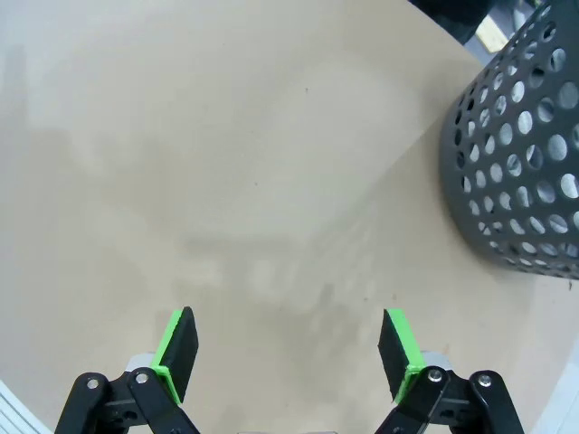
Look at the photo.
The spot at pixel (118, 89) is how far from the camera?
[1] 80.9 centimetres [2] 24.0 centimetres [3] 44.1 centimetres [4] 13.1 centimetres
2

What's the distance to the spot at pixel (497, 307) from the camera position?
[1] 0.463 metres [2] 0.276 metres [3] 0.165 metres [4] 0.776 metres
2

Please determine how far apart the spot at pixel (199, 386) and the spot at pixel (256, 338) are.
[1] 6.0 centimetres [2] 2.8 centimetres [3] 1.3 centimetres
1

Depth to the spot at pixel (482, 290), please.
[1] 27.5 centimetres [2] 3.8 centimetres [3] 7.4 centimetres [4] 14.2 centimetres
1

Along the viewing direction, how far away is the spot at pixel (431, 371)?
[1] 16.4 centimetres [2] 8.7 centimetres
2

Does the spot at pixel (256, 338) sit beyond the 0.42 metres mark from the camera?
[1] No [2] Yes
1

